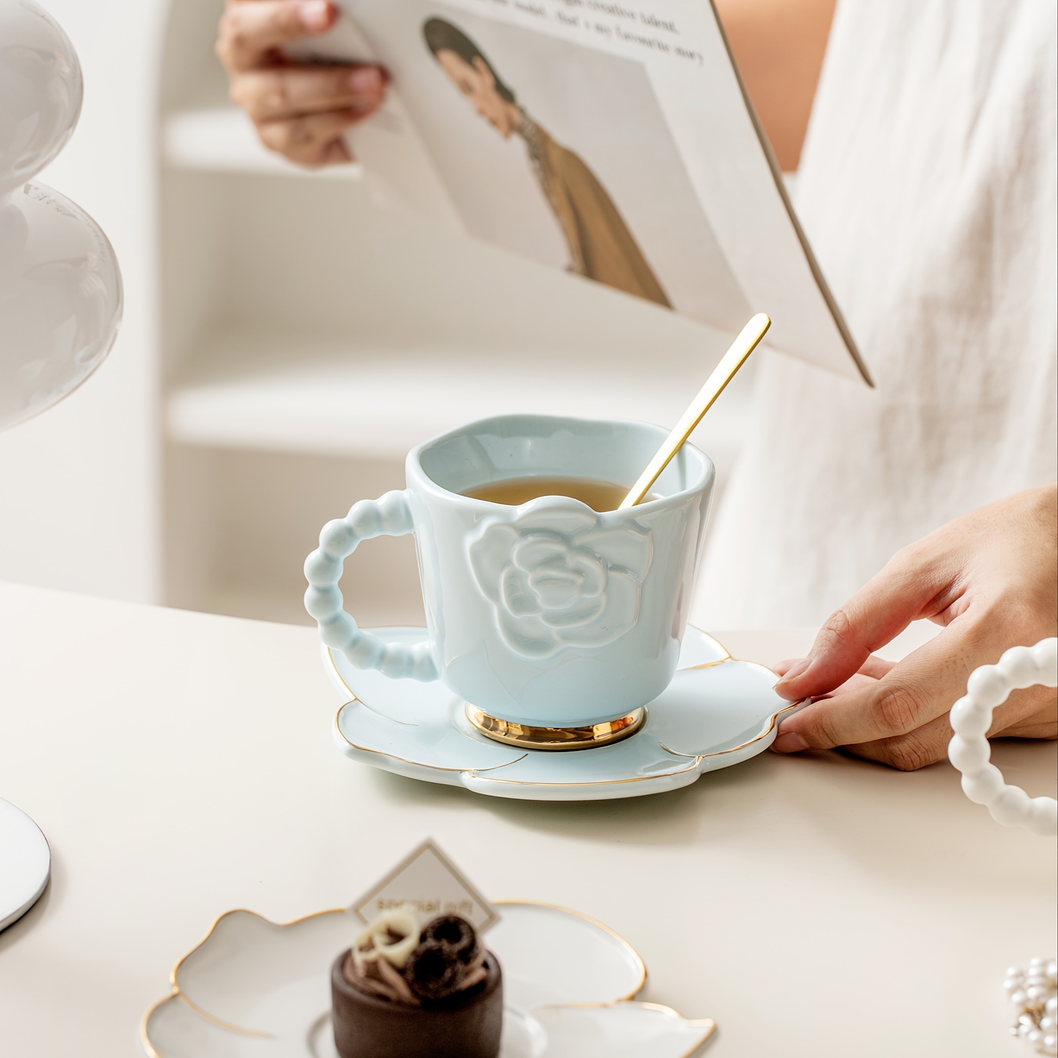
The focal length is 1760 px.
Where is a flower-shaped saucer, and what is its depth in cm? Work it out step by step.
Pixel: (627, 767)
Opposite edges: (336, 736), (796, 707)
Apparent size = sqrt((796 - 336)**2 + (736 - 707)**2) = 461 px
Real size ~ 15.3 cm
Distance = focal length * real size / apparent size = 1760 * 15.3 / 461 = 58.4 cm
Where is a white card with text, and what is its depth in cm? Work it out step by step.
Pixel: (427, 890)
Opposite edges: (373, 886), (487, 899)
Apparent size = sqrt((487 - 373)**2 + (899 - 886)**2) = 115 px
Real size ~ 3.0 cm
Distance = focal length * real size / apparent size = 1760 * 3.0 / 115 = 45.9 cm
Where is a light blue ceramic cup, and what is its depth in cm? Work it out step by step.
Pixel: (533, 570)
Opposite edges: (308, 589), (698, 555)
Apparent size = sqrt((698 - 308)**2 + (589 - 555)**2) = 391 px
Real size ~ 12.4 cm
Distance = focal length * real size / apparent size = 1760 * 12.4 / 391 = 55.8 cm
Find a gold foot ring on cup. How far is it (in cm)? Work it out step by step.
Pixel: (556, 733)
Opposite edges: (467, 718), (638, 729)
Apparent size = sqrt((638 - 467)**2 + (729 - 718)**2) = 171 px
Real size ~ 5.7 cm
Distance = focal length * real size / apparent size = 1760 * 5.7 / 171 = 58.7 cm
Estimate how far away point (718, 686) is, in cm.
61.9
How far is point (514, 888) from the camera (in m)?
0.528
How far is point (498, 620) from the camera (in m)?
0.549
